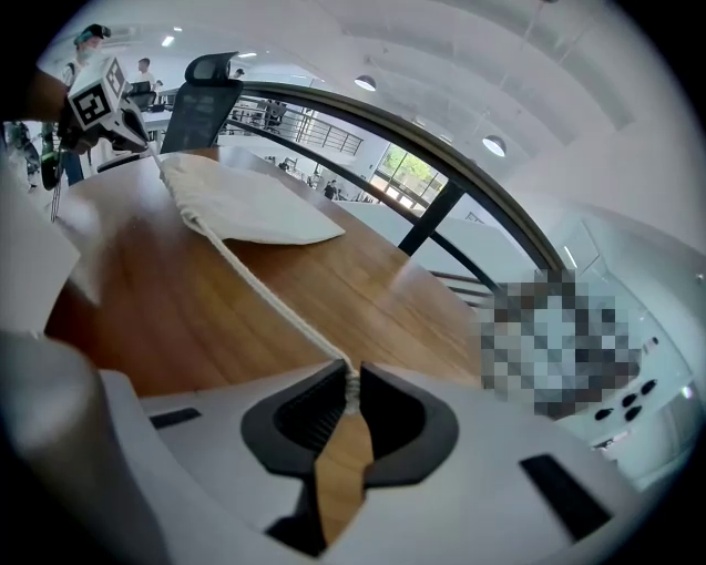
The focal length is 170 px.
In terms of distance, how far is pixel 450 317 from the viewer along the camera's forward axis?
312mm

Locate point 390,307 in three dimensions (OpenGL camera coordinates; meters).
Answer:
(0.059, -0.039, -0.256)

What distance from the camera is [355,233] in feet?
1.15

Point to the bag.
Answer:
(248, 204)

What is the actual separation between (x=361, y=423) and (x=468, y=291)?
2447 millimetres

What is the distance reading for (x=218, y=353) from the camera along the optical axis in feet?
0.39

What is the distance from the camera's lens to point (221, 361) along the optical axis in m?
0.12

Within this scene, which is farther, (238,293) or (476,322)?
(476,322)

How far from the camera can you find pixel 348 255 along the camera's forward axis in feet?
0.96

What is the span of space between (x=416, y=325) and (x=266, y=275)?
231mm

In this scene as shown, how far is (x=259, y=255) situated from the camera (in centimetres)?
20.8

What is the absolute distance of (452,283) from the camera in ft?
6.76

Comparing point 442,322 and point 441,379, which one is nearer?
point 441,379

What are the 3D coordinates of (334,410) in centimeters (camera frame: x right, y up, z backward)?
(-1.1, -7.8, -8.8)

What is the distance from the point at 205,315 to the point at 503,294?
742 mm

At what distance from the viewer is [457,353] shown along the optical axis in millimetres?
255

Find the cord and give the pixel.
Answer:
(265, 291)

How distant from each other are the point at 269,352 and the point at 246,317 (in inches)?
1.73

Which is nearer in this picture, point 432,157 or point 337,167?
point 432,157
